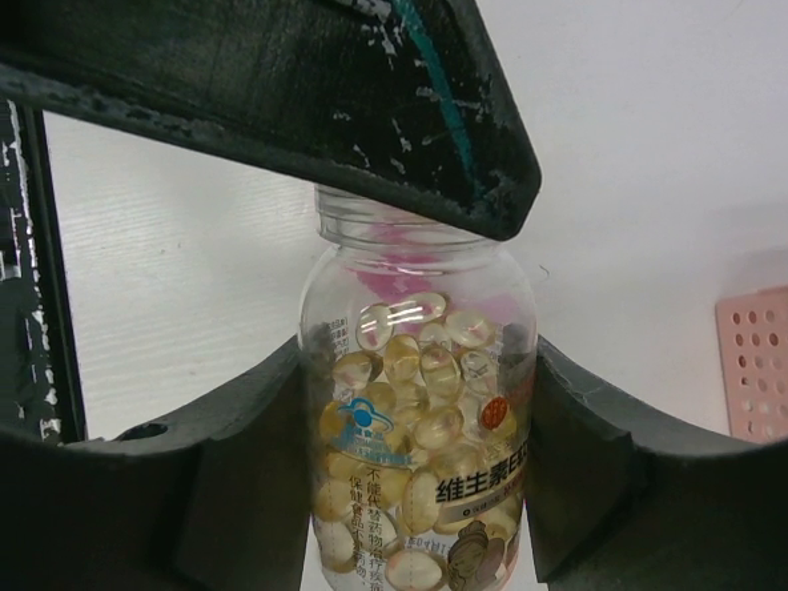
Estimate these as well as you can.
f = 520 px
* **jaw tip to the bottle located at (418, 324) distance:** 6.0 cm
